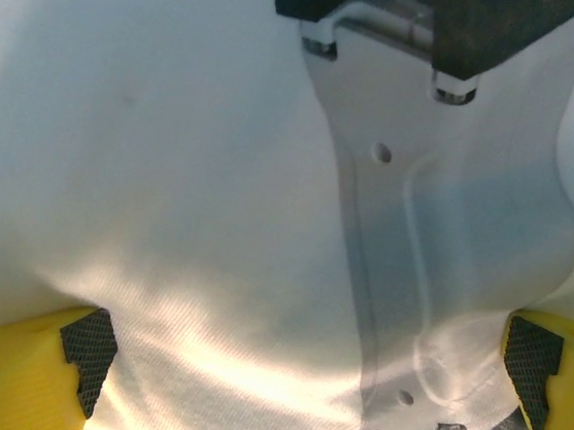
> Is the grey metal plate near (453,234) positioned less than 0.023 meters from the arm's fingertips? (Y/N)
N
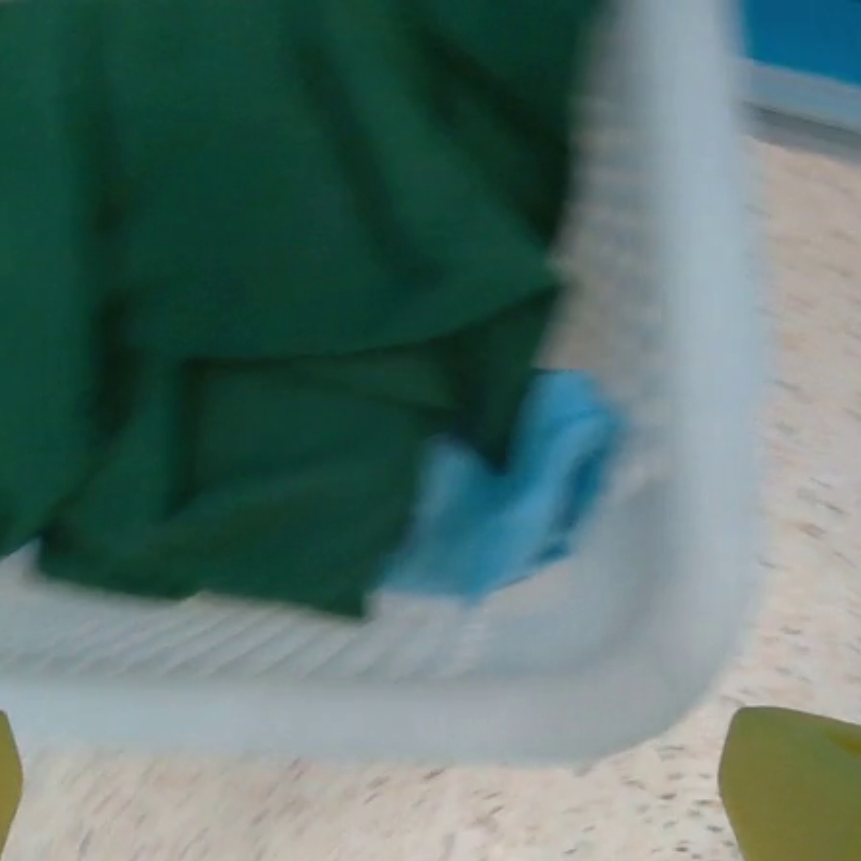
> Is the green t-shirt near (181,289) positioned less than 0.31 meters from the arm's fingertips? (Y/N)
Y
